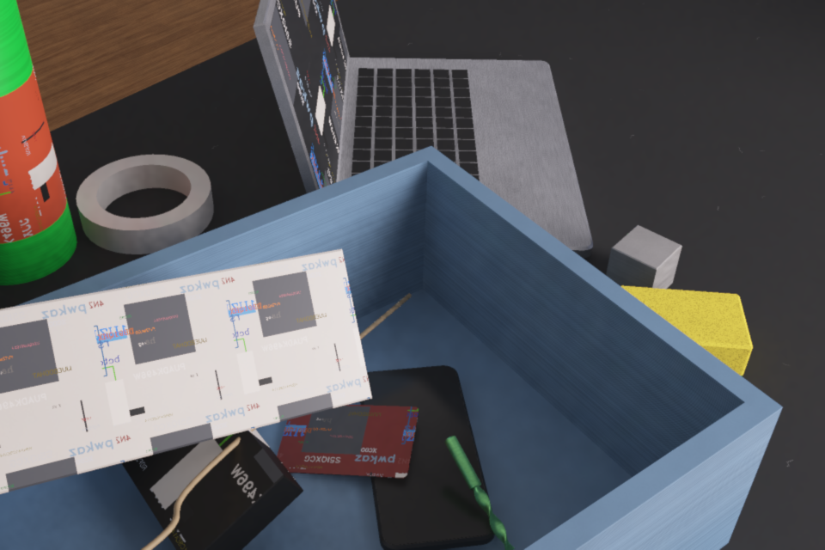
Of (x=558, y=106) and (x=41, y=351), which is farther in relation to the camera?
(x=558, y=106)

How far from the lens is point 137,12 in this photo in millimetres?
2715

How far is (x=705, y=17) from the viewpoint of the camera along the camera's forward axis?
1.126 meters

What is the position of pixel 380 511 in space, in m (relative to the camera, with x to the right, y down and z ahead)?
(-0.019, 0.141, 0.576)

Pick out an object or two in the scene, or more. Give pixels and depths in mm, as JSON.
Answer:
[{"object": "laptop", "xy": [419, 112], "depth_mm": 924}, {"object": "box", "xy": [219, 494], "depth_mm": 544}]

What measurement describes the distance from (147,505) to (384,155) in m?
0.396

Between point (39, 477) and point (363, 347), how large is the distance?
0.355m

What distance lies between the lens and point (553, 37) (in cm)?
107.9

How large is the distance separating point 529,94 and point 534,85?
1.9cm

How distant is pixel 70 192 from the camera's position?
0.834 metres

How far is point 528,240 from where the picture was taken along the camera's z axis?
60.6 centimetres

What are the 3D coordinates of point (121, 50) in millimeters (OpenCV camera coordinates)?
(-764, -590, 2543)

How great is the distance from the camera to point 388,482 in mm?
592

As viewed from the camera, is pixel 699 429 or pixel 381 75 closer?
pixel 699 429

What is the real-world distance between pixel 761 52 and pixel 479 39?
309mm

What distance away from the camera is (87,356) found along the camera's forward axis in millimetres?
365

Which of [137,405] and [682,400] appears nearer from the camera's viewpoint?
[137,405]

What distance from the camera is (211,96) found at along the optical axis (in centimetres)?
96.2
